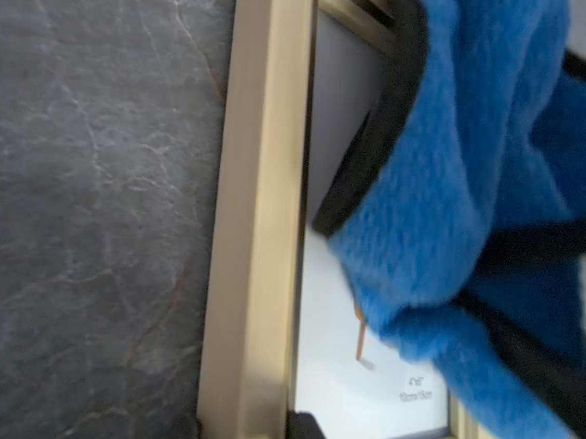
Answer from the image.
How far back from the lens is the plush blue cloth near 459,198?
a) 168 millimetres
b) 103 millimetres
b) 103 millimetres
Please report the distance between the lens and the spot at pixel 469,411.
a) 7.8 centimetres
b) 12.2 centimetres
b) 12.2 centimetres
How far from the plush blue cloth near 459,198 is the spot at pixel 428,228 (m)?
0.011 metres
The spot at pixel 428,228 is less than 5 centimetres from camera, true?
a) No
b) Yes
a) No
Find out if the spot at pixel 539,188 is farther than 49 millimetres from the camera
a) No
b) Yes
b) Yes
